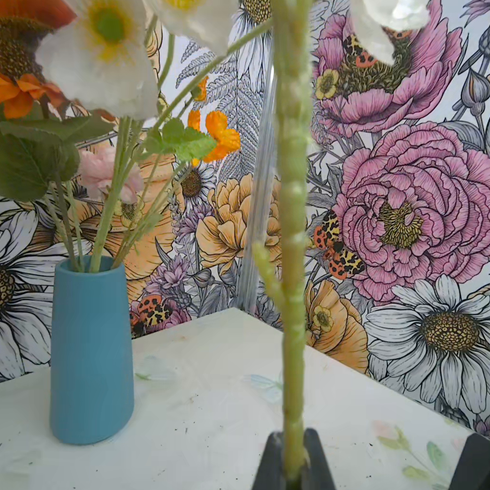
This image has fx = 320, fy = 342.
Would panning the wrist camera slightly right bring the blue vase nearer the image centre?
No
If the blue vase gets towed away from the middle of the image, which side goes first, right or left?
Left
